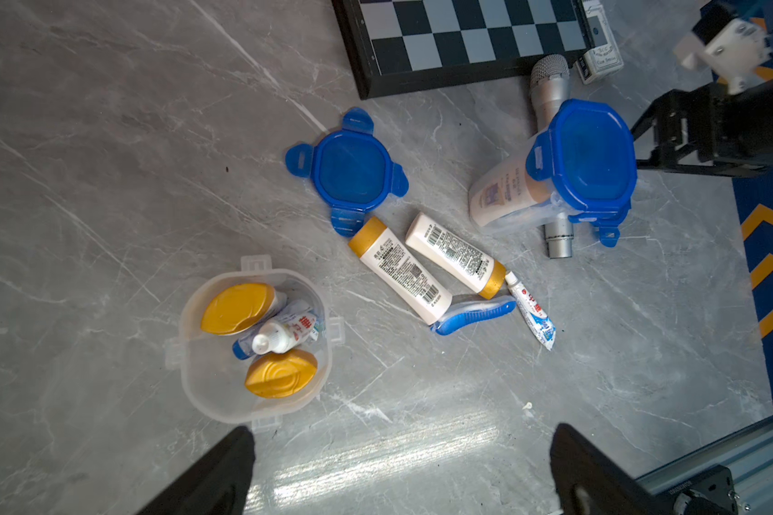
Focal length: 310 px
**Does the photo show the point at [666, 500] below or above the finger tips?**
below

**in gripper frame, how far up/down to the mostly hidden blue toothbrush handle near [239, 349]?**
down by 0.041 metres

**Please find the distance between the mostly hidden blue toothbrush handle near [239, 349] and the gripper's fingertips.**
0.141 metres

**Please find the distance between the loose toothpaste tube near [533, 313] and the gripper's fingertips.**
0.311 metres

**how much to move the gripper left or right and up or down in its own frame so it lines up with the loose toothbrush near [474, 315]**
right by 0.078 metres; down by 0.110 metres

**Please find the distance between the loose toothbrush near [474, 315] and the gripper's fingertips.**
0.259 metres

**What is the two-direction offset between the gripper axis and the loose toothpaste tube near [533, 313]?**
right by 0.155 metres; down by 0.121 metres

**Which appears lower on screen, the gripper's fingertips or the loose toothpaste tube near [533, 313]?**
the gripper's fingertips

